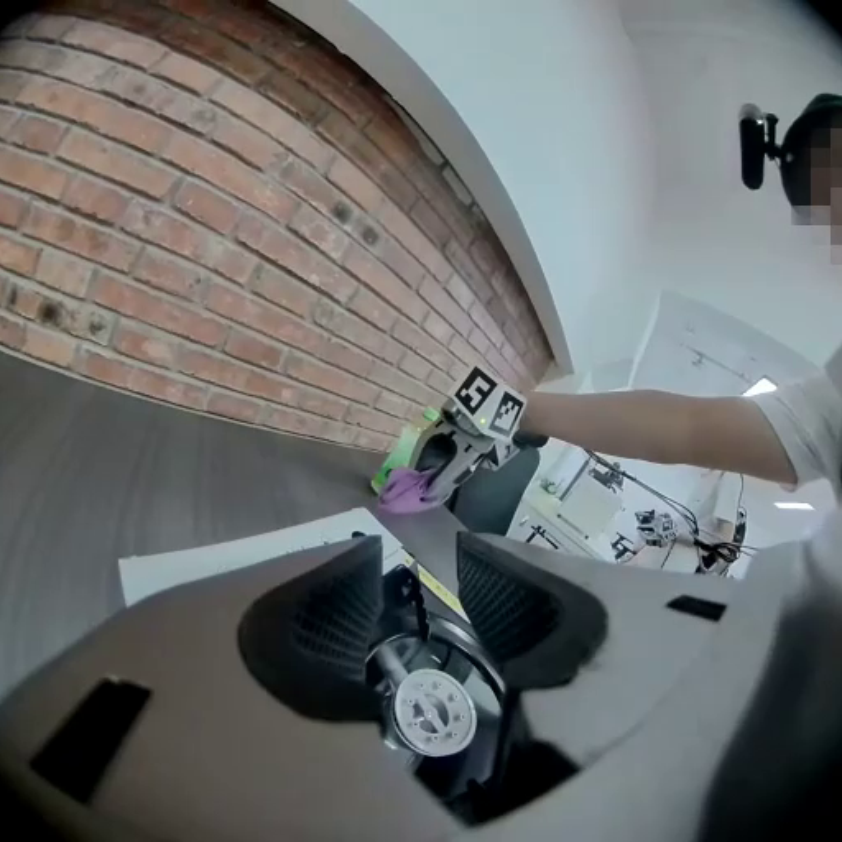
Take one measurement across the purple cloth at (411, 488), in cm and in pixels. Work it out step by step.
Real size ≈ 5.9 cm
Opposite edges: (411, 469), (411, 512)
Apparent size = 512 − 469 = 43 px
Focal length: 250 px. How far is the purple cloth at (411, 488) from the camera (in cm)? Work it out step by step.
Distance from the camera = focal length × real size / apparent size = 250 × 5.9 / 43 = 34.3 cm
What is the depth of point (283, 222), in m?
0.32
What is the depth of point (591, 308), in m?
0.85
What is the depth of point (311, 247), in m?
0.37
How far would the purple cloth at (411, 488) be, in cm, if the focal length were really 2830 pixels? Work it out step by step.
Distance from the camera = focal length × real size / apparent size = 2830 × 5.9 / 43 = 388.3 cm
